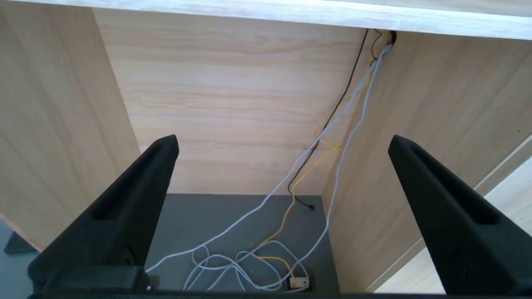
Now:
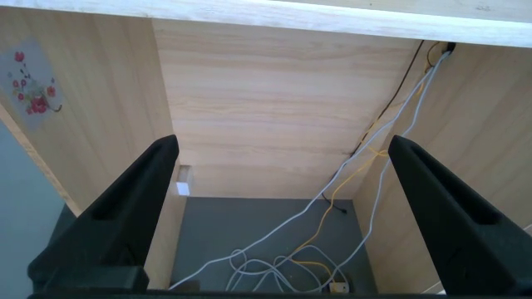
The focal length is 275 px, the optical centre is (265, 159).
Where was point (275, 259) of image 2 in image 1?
[237, 254]
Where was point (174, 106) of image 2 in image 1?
[129, 101]
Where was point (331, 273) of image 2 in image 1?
[290, 268]
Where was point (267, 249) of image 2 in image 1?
[230, 244]
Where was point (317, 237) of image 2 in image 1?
[281, 233]
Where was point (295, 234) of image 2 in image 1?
[260, 229]
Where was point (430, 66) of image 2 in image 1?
[374, 59]
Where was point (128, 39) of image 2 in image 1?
[59, 32]
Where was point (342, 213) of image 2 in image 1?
[309, 209]
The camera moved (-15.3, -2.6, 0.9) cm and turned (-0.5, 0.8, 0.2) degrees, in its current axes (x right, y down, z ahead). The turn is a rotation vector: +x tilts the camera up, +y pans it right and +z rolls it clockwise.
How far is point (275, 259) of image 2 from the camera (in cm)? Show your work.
Match in image 1: (237, 254)
Lens distortion: small
Corrected for the turn = (237, 254) rotated by (0.5, -0.8, -0.2) degrees = (234, 252)
Shift in x = 234 − 275 = -41 px
Pixels from centre = 234 − 265 = -31 px
Depth = (focal length × move right − pixels from centre × move ahead) ÷ shift = (275 × (-15.3) − (-31) × 0.9) ÷ (-41) = (-4207.5 − (-27.9)) ÷ (-41) = -4179.6 ÷ (-41) = 101.9 cm
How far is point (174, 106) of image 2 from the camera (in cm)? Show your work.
Match in image 1: (129, 101)
Lens distortion: small
Corrected for the turn = (129, 101) rotated by (0.5, -0.8, -0.2) degrees = (124, 99)
Shift in x = 124 − 174 = -50 px
Pixels from centre = 124 − 265 = -141 px
Depth = (focal length × move right − pixels from centre × move ahead) ÷ shift = (275 × (-15.3) − (-141) × 0.9) ÷ (-50) = (-4207.5 − (-126.9)) ÷ (-50) = -4080.6 ÷ (-50) = 81.6 cm
